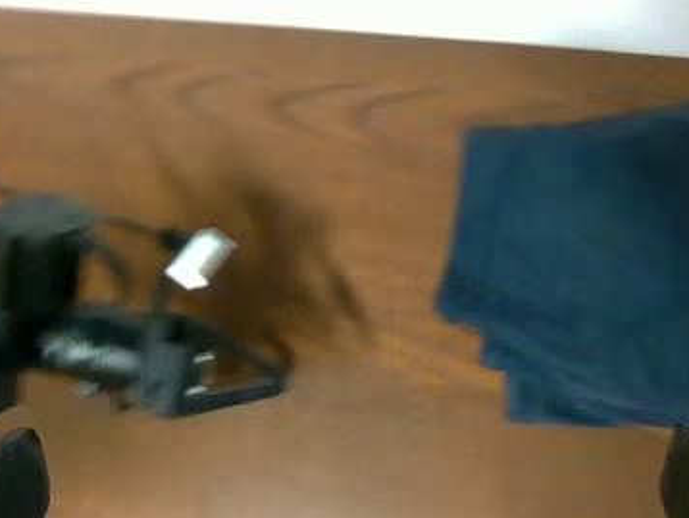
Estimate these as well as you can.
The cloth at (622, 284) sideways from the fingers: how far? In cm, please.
20.6 right

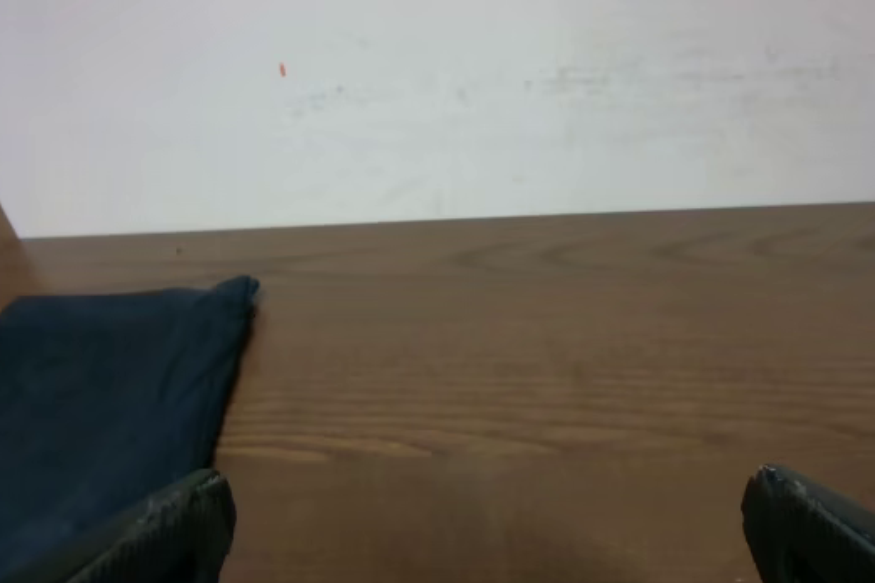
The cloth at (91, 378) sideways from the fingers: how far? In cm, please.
27.4 left

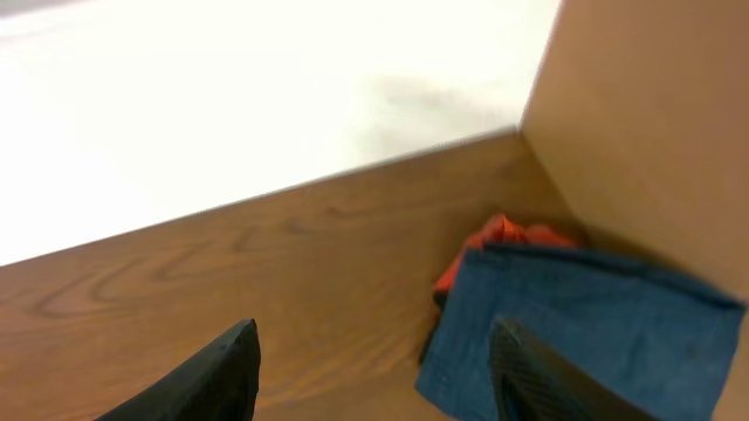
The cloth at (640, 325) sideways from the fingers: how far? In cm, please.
26.3 right

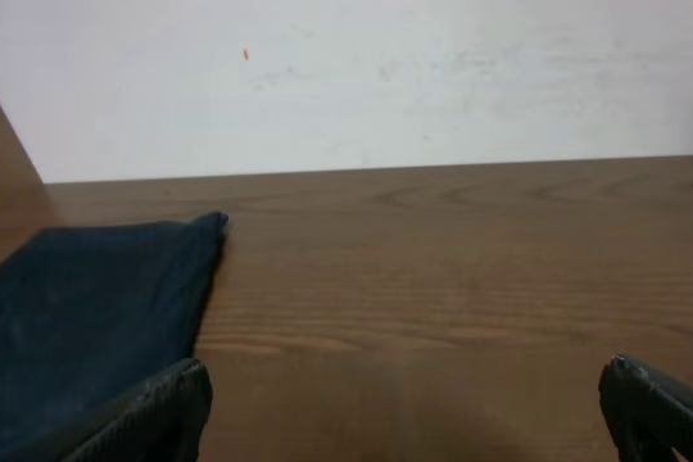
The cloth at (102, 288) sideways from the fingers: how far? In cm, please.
27.6 left

